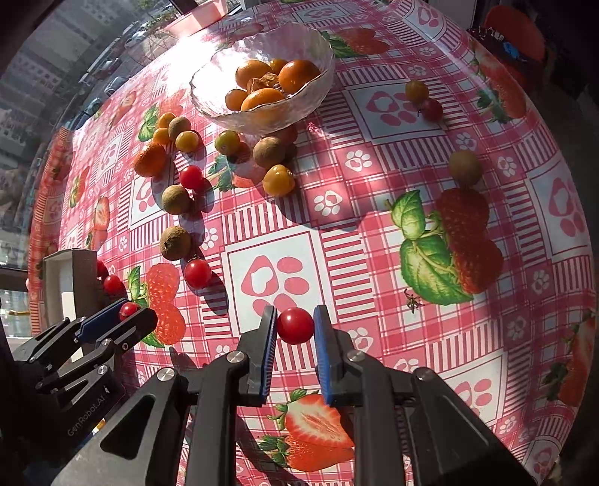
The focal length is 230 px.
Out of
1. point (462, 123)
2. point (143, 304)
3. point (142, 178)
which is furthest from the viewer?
point (142, 178)

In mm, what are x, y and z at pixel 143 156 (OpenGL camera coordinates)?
(-149, 98, -177)

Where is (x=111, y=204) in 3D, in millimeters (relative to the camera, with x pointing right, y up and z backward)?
(-241, 67, -230)

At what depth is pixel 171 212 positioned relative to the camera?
0.175m

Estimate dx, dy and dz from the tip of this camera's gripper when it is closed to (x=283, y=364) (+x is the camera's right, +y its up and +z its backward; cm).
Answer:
(-0.8, -4.0, -1.9)

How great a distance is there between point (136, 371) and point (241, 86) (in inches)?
12.24

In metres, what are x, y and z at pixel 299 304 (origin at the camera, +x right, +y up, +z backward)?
(0.004, -0.033, -0.150)

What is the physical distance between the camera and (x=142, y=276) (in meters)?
0.194

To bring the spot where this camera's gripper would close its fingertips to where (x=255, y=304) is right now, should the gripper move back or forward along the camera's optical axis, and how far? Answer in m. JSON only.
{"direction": "forward", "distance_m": 0.029}

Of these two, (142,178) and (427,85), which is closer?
(427,85)

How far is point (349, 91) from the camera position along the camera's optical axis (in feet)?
0.536

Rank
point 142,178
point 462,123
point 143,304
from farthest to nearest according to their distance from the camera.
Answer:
point 142,178
point 143,304
point 462,123

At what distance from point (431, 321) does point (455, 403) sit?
90 millimetres

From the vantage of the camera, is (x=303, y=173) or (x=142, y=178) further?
(x=142, y=178)

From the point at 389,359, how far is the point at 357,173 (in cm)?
13.0

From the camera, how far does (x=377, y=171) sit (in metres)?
0.149

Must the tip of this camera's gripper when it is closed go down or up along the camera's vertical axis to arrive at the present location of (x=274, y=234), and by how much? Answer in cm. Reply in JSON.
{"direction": "up", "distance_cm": 5.1}

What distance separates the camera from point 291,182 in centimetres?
15.1

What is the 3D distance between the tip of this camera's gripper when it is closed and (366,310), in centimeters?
4.6

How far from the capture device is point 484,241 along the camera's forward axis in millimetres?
121

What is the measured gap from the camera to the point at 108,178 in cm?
24.2

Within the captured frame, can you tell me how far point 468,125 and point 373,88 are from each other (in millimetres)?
90

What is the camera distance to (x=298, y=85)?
0.147 meters

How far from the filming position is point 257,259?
0.163 m

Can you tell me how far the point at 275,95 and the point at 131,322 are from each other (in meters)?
0.195

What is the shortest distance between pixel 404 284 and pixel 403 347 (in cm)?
4.2
